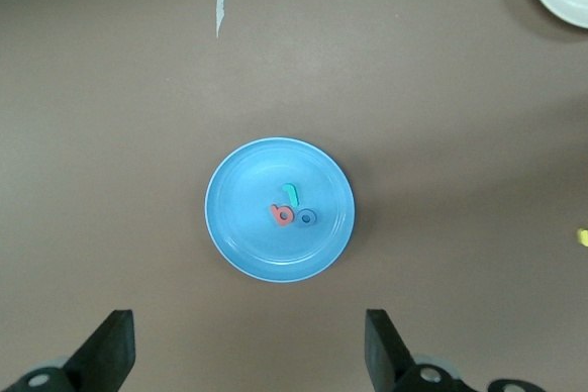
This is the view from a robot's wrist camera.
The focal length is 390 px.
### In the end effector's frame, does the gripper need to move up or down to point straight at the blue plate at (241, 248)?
Down.

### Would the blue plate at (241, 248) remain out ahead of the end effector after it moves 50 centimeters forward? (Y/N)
N.

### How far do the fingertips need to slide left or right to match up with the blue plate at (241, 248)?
Left: 3.7 centimeters.

